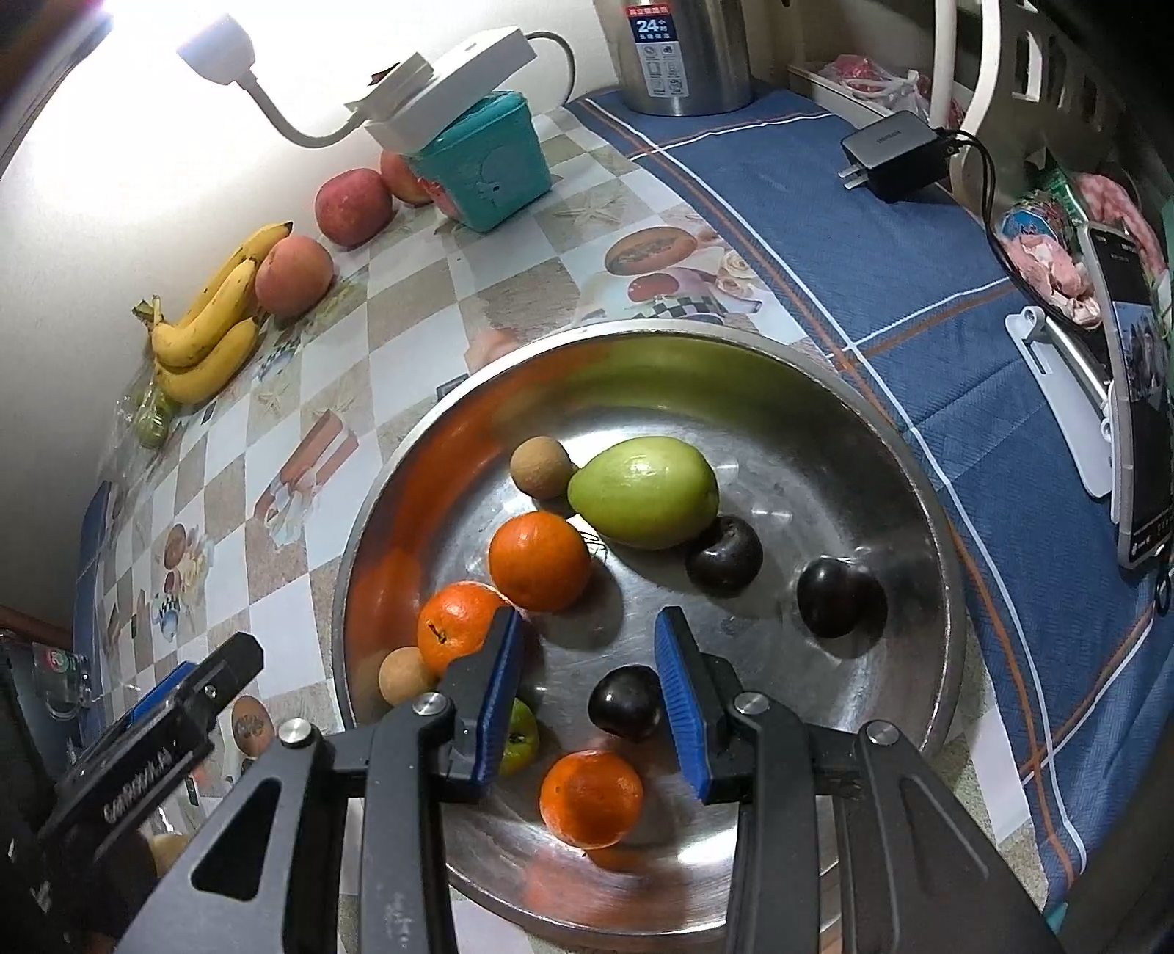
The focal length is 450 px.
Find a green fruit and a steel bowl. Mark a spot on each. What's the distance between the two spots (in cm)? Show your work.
Green fruit: at (650, 492), depth ≈ 14.3 cm
Steel bowl: at (808, 461), depth ≈ 15.9 cm
Gap across the image ≈ 6.7 cm
Depth gap = 15.9 - 14.3 = 1.6 cm
Distance = √(gap across the image² + depth gap²) = √(6.7² + 1.6²) = 6.9 cm
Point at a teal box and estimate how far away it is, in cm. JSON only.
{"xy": [486, 166], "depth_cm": 22.6}
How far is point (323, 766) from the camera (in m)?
0.060
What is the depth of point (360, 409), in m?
0.243
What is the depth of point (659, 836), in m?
0.136
